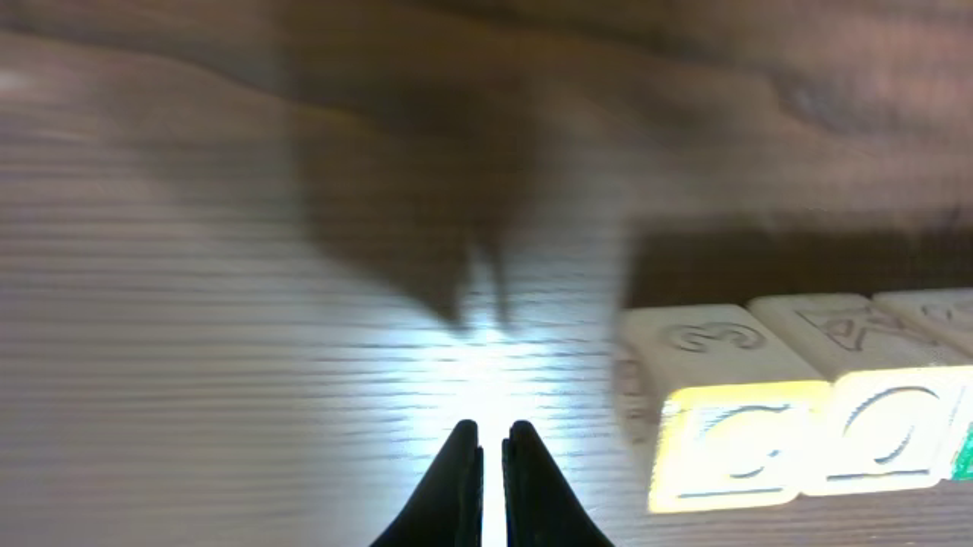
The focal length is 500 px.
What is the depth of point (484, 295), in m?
0.108
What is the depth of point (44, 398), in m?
0.111
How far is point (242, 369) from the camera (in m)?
0.111
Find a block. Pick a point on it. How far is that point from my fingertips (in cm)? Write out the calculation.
Where the fingertips would meet: at (485, 448), depth: about 9.5 cm
Block: at (897, 371), depth: about 8.7 cm
Forward = object depth - fingertip depth = 8.7 - 9.5 = -0.8 cm
Right of the fingertips: about 7.3 cm
Down from the fingertips: about -1.6 cm
Total distance = sqrt(forward^2 + right^2 + down^2) = sqrt((-0.8)^2 + 7.3^2 + (-1.6)^2) = 7.5 cm
